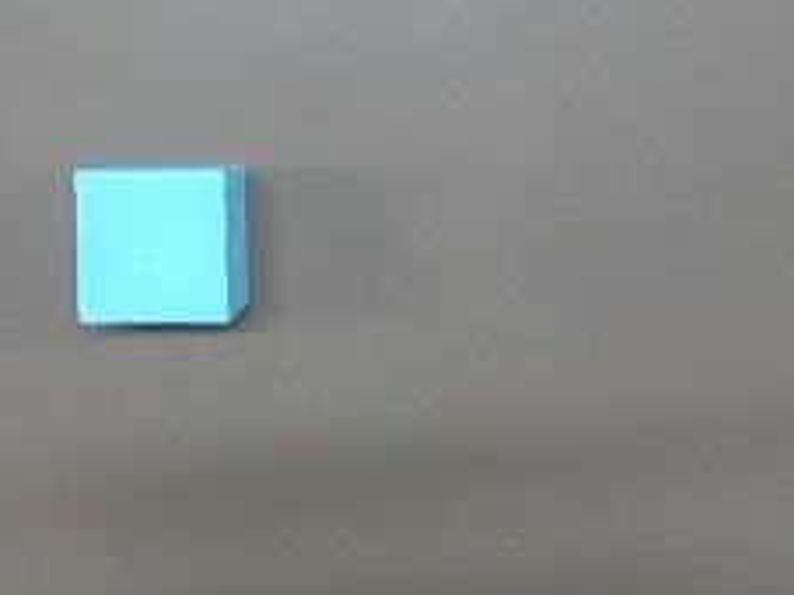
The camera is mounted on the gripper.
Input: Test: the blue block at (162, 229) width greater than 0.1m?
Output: no
